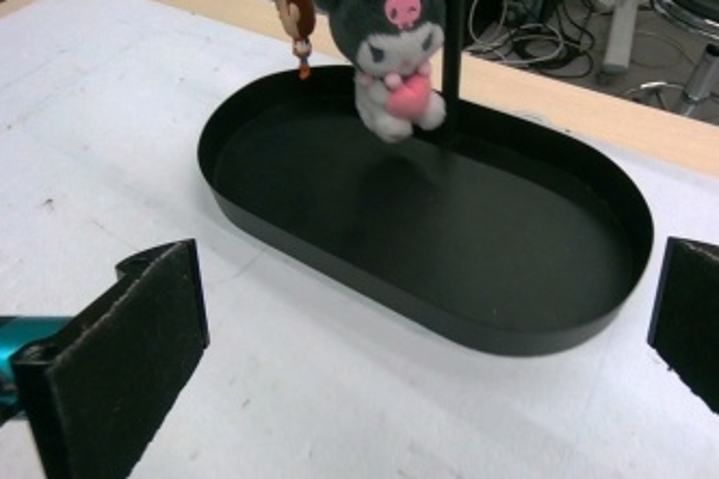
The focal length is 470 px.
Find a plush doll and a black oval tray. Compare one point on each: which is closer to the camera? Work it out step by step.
Plush doll: pixel (384, 11), depth ≈ 24.1 cm
Black oval tray: pixel (477, 222), depth ≈ 30.2 cm
Compare the depths: 24.1 < 30.2
Answer: plush doll
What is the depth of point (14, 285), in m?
0.293
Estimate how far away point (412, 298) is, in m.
0.242
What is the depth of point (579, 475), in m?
0.211
